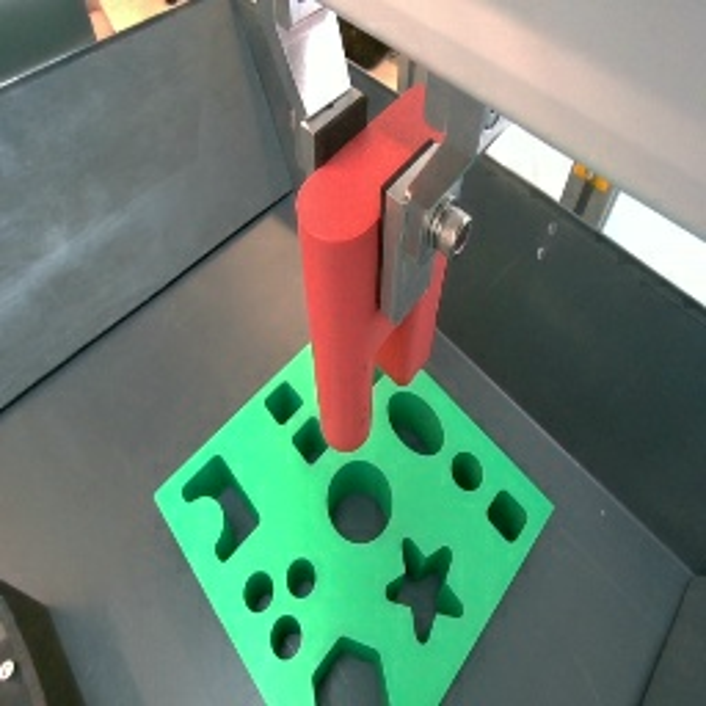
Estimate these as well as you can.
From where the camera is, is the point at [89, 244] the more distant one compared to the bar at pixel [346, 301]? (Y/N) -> Y
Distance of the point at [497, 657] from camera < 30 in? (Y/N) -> Y
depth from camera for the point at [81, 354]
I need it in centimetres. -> approx. 47.8 cm
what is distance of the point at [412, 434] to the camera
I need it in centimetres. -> approx. 43.3 cm
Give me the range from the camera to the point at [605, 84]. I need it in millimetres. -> approx. 63 mm
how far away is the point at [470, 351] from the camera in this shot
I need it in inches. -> approx. 18.7 in
